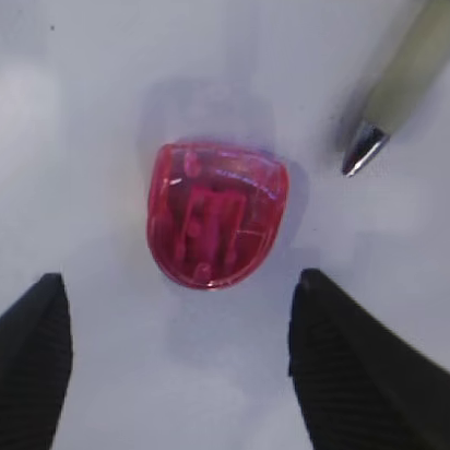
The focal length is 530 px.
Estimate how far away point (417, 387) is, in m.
0.07
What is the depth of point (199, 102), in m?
0.15
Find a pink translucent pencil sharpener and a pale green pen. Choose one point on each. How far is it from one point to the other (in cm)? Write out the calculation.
Pink translucent pencil sharpener: pixel (216, 214), depth ≈ 14.5 cm
Pale green pen: pixel (399, 86), depth ≈ 14.1 cm
Gap in the image plane ≈ 5.8 cm
Depth gap = 14.5 - 14.1 = 0.4 cm
Total distance = √(gap in the image plane² + depth gap²) = √(5.8² + 0.4²) = 5.8 cm
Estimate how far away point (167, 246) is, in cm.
14.8
